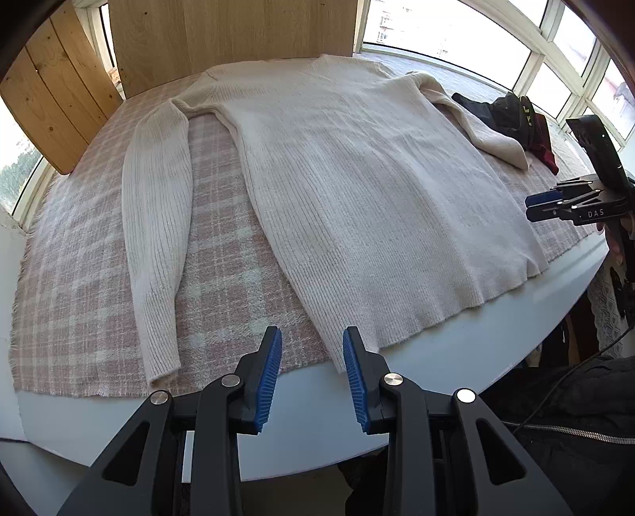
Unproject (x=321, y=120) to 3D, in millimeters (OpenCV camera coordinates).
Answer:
(8, -176, 251)

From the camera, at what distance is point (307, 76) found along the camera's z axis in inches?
12.57

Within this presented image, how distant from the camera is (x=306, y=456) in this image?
0.403 ft

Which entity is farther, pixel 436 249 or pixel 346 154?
pixel 346 154

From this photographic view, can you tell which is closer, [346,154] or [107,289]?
[107,289]

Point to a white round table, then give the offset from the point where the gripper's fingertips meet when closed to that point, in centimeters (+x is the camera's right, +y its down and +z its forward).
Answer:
[476, 349], offset (13.1, 3.1, 2.8)

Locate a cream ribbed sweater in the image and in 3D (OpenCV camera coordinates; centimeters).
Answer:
(365, 191), at (4.5, -6.9, 20.8)

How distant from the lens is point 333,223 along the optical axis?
191 millimetres

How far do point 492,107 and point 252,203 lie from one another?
0.54 m

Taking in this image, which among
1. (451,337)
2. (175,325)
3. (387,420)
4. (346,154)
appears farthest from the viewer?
(346,154)

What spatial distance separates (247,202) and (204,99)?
0.709ft

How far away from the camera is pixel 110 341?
137 mm

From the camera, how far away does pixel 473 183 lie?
23.2cm

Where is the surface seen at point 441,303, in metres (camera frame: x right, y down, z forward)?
(0.100, 0.027, 0.173)

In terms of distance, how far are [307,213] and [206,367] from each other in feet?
0.45

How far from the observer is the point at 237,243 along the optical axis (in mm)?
181

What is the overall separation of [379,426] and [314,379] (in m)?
0.09

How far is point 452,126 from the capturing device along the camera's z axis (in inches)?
11.03

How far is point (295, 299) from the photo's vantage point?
6.56 inches

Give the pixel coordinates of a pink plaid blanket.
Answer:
(222, 269)
